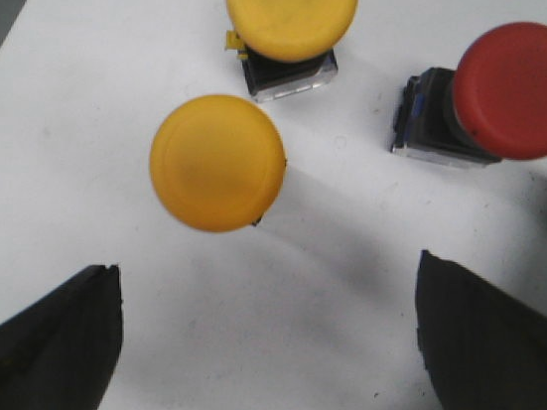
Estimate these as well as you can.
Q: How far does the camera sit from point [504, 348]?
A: 8.4 centimeters
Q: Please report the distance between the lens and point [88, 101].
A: 20.9 centimeters
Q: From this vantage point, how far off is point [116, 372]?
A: 20.9 centimeters
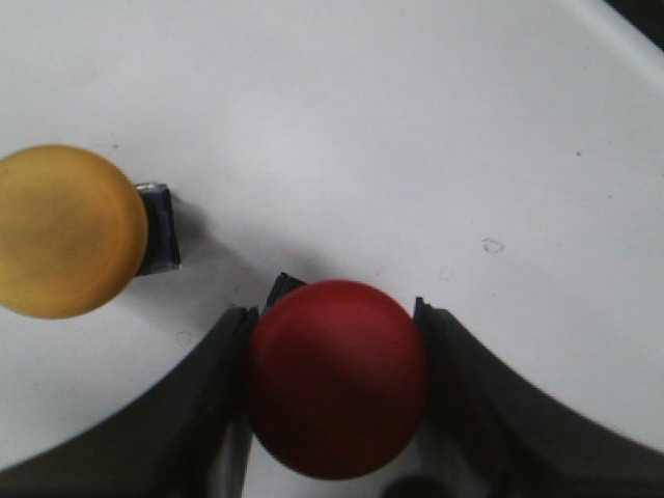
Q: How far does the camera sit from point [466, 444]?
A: 8.7 centimeters
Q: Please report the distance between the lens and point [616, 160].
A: 22.6 centimeters
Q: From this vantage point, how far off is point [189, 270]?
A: 19.0 centimeters
